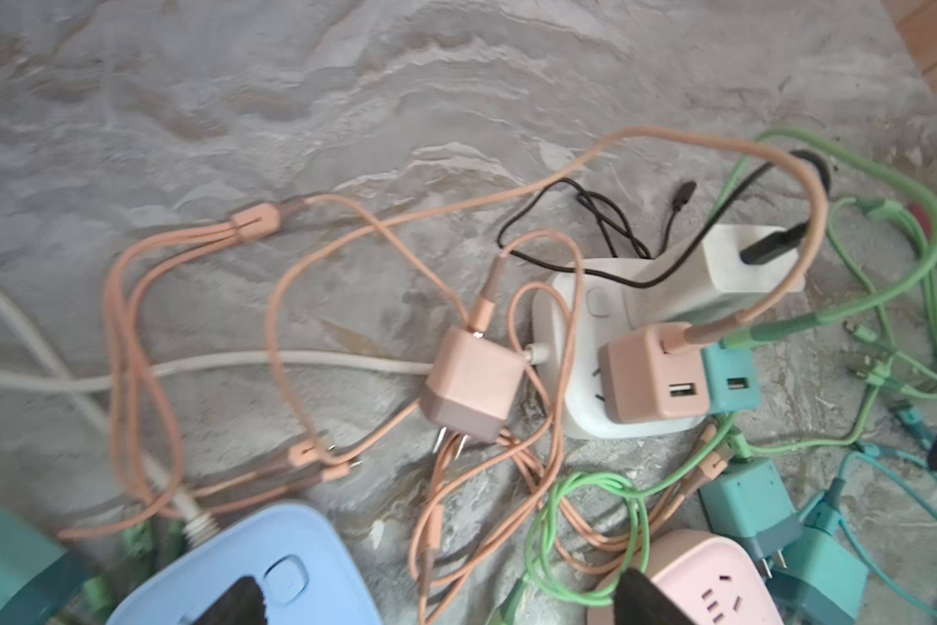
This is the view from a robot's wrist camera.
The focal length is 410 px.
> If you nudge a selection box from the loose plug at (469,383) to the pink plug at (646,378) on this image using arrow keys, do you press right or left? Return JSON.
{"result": "right"}
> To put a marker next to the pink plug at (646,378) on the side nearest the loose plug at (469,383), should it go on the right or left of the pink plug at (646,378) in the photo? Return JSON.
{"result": "left"}
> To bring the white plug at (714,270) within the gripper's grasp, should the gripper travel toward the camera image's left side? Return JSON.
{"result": "no"}
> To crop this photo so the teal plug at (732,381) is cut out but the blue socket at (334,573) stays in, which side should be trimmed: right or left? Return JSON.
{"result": "right"}
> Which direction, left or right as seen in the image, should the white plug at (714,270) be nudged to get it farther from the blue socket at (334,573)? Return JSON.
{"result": "right"}
